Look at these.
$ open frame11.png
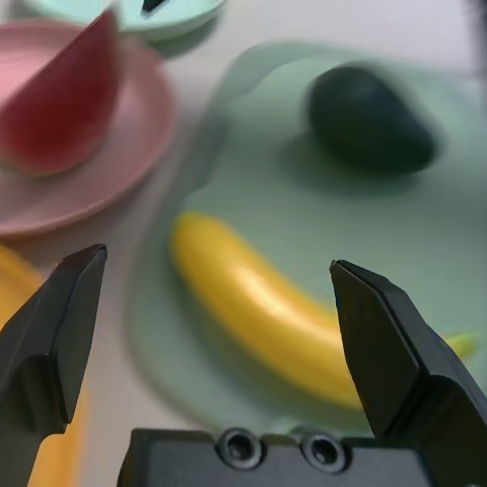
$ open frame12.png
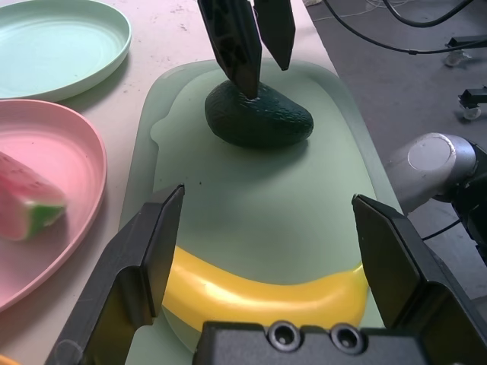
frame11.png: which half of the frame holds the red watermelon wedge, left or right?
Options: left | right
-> left
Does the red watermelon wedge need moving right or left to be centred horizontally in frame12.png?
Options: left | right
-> right
